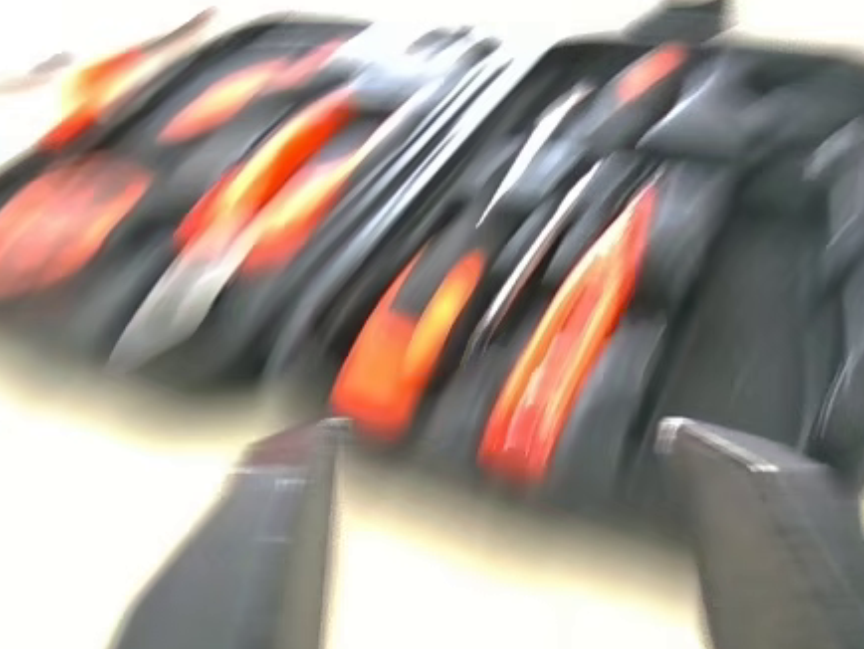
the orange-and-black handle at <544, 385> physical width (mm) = 18
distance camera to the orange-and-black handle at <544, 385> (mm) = 186
